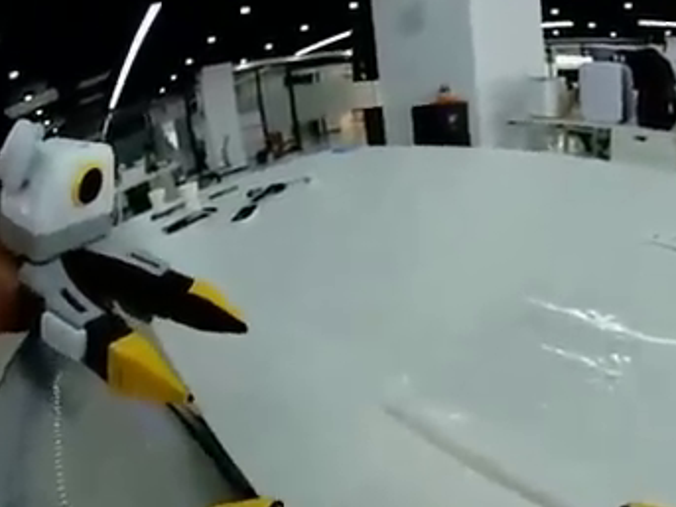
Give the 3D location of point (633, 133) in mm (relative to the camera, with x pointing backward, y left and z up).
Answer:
(-1880, -1616, 762)

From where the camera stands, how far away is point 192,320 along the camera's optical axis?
0.802 ft

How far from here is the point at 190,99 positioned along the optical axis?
5.825 metres

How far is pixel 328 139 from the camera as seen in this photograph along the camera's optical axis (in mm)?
6193

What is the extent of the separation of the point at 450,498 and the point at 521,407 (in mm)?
94

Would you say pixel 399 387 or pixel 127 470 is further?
pixel 399 387

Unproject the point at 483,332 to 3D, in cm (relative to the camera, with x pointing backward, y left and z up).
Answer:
(-36.1, -13.3, -7.2)

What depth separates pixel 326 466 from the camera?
256mm

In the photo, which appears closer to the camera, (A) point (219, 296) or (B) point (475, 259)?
(A) point (219, 296)

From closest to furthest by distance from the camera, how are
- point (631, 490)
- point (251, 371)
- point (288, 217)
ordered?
point (631, 490) → point (251, 371) → point (288, 217)

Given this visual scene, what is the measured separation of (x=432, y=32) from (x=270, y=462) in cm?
314.5

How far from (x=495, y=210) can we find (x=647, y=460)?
55.6 cm

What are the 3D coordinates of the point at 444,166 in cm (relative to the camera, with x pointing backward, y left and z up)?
(-113.8, -29.1, 24.9)

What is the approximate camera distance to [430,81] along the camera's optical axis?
290.9 centimetres

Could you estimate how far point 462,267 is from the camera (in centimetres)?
50.1

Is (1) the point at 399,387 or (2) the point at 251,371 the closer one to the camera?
(1) the point at 399,387

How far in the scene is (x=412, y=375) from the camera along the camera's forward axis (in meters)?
0.328

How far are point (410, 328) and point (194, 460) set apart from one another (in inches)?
9.29

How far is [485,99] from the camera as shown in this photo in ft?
8.603

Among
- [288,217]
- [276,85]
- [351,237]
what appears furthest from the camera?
[276,85]

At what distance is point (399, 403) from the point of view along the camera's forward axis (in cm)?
29.9

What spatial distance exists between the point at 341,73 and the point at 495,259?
6.194 metres

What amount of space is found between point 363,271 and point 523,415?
0.319m
